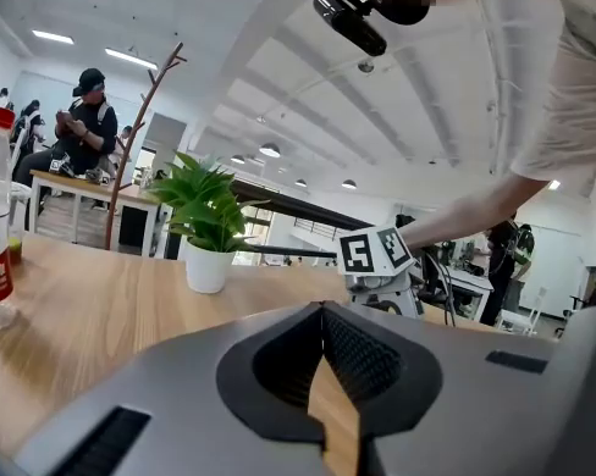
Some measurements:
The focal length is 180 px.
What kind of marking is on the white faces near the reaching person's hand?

They have blocky black-and-white square marker patterns.

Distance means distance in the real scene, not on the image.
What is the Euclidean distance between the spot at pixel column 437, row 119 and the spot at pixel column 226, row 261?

179.8 inches.

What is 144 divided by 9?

144 divided by 9 is 16.

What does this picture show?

A close-up view over a gripper's dark jaws shows a wooden table with a potted plant, a person's arm reaching in from the right, and people in a bright white room behind.

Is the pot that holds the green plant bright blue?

No, the pot is white.

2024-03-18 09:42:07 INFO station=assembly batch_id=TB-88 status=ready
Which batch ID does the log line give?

TB-88

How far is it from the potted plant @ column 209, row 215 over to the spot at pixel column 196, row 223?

1.8 inches.

